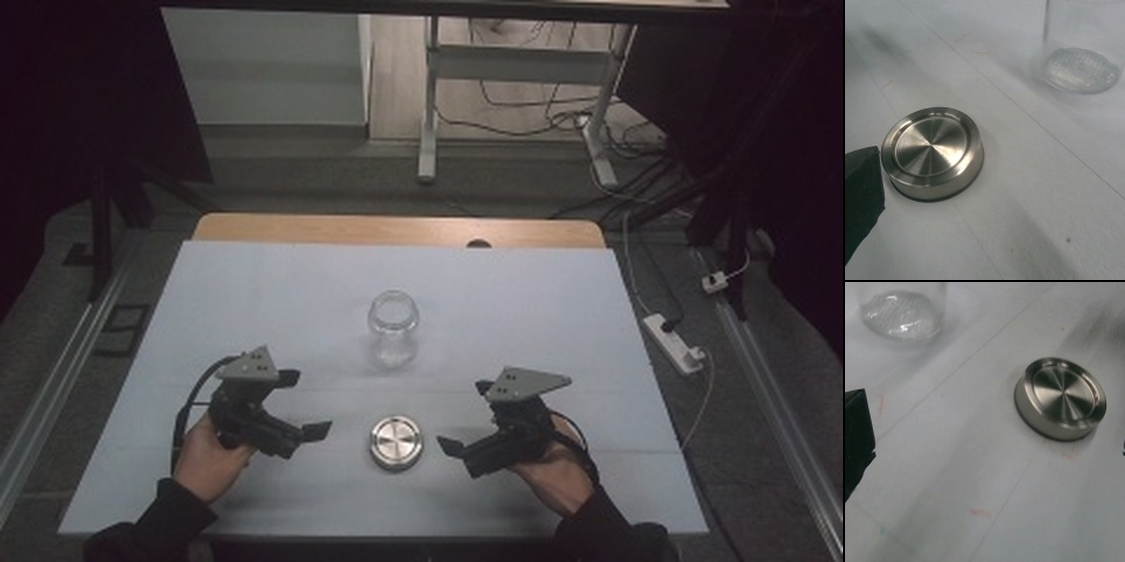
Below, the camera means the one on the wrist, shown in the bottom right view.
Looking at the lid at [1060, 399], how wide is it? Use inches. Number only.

2.7

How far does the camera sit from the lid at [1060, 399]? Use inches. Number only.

7.7

